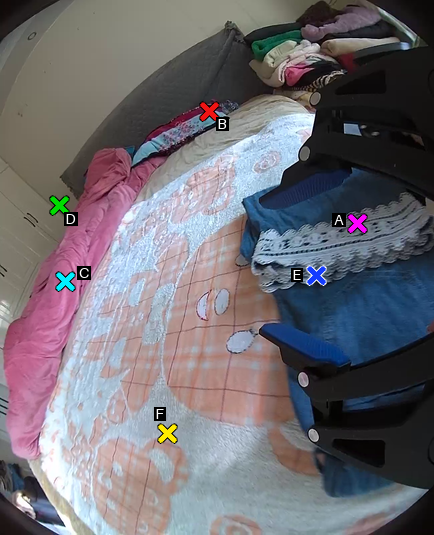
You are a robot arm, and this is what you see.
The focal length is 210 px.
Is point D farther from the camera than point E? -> yes
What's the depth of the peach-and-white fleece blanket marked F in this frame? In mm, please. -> The distance between the lens and the peach-and-white fleece blanket marked F is 175 millimeters.
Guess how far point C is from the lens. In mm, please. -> Point C has a depth from the camera of 591 millimeters.
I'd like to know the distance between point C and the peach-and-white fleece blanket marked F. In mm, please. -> The actual distance between point C and the peach-and-white fleece blanket marked F is close to 644 millimeters.
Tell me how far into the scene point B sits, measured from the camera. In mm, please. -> The camera sees point B at a depth of 920 millimeters.
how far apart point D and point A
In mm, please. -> Point D and point A sit about 3164 millimeters from each other.
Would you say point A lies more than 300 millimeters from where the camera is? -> no
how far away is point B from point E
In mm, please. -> From point E to point B it is 1164 millimeters.
